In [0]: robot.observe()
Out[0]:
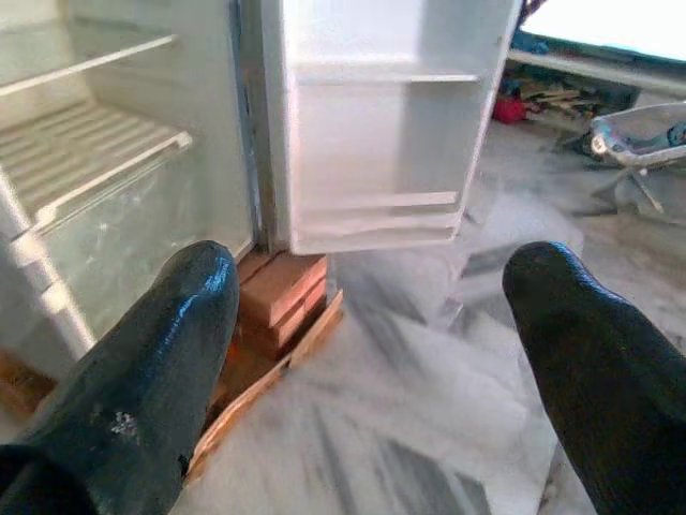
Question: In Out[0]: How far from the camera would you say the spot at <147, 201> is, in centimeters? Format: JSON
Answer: {"estimate_cm": 74.4}

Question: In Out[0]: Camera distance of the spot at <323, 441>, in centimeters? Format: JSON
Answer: {"estimate_cm": 86.5}

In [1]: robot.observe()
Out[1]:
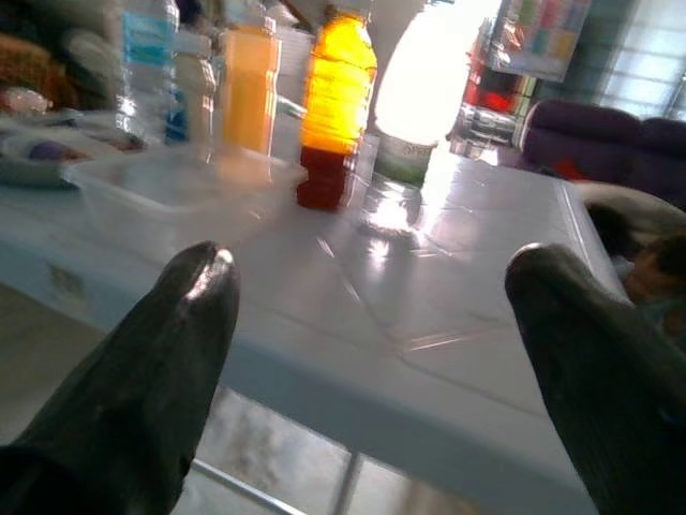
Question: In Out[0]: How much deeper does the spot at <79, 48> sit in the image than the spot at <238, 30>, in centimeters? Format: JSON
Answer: {"estimate_cm": 13.9}

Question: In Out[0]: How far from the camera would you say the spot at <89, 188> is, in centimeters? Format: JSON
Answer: {"estimate_cm": 65.0}

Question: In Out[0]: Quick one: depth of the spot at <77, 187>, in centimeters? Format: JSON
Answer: {"estimate_cm": 63.6}

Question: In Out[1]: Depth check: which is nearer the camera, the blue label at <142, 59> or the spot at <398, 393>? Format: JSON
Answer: {"estimate": "spot at <398, 393>"}

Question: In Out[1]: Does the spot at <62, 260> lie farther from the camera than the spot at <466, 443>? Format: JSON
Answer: {"estimate": true}

